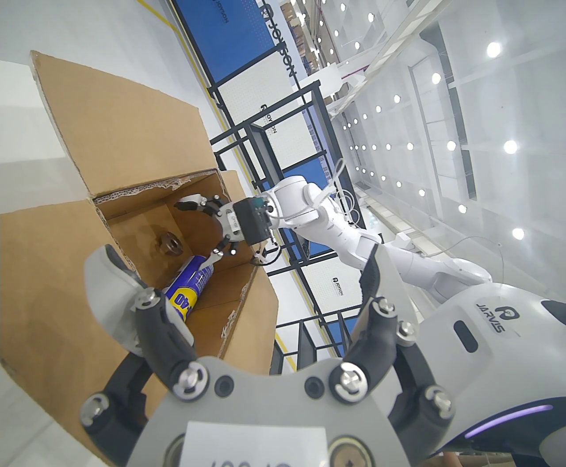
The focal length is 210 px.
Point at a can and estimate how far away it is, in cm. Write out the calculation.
Location: (183, 292)
Endpoints: (177, 275), (200, 294)
Apparent size = sqrt((200 - 177)**2 + (294 - 275)**2) = 30 px
Actual size ~ 5.7 cm
Distance = focal length * actual size / apparent size = 210 * 5.7 / 30 = 39.9 cm
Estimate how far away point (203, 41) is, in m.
2.62
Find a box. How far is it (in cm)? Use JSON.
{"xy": [138, 146], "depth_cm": 23.2}
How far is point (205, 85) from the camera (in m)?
2.78
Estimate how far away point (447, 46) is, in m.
3.28
